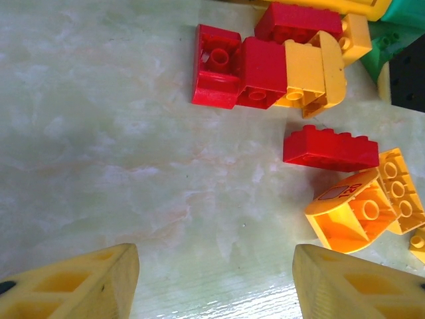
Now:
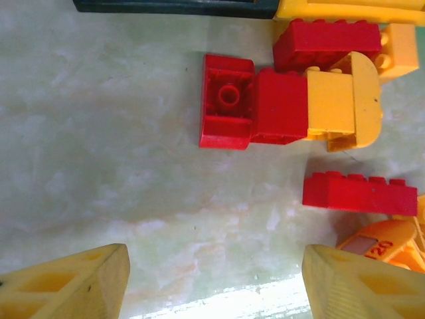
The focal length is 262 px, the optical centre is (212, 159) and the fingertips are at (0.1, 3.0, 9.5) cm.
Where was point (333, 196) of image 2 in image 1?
[310, 144]
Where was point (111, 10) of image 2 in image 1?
out of view
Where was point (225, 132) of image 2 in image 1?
[216, 87]
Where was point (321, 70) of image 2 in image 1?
[296, 42]
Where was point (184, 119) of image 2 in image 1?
[178, 81]
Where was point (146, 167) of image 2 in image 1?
[142, 118]
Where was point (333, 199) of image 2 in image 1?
[310, 147]
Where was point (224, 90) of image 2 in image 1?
[215, 52]
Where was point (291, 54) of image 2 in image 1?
[270, 29]
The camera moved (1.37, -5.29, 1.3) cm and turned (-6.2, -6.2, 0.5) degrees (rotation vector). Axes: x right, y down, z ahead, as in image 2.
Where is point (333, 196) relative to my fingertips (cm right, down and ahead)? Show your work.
In image 1: (310, 144)
Lens distortion: small
Without the rotation = (310, 144) rotated by (6.2, 6.2, -0.5) degrees = (345, 113)
Parallax in y = 113 - 196 = -83 px
Pixels from centre = 113 - 159 = -46 px
Depth = (focal length × move down - pixels from centre × move ahead) / parallax = (262 × (-5.29) - (-46) × 1.3) / (-83) = (-1385.98 - (-59.8)) / (-83) = -1326.18 / (-83) = 16.0 cm
Right of the camera = (x - centre x) × depth / focal length = (333 - 212) × 16.0 / 262 = 7.4 cm
Down from the camera = (y - centre y) × depth / focal length = (196 - 159) × 16.0 / 262 = 2.3 cm
Offset = (right, down, depth) - fingertips = (7.4, 2.3, 16.0) - (0.1, 3.0, 9.5) = (7.3, -0.7, 6.5) cm
If I closed now, would that point be between the fingertips? no
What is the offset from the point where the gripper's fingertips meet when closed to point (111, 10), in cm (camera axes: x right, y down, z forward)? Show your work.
In image 1: out of view, so can't triangulate
Depth ≈ 15.2 cm
Right of the camera ≈ -5.9 cm
Down from the camera ≈ -8.8 cm
Offset = (right, down, depth) - fingertips = (-5.9, -8.8, 15.2) - (0.1, 3.0, 9.5) = (-6.0, -11.8, 5.7) cm
If I closed now, would that point be between the fingertips? no
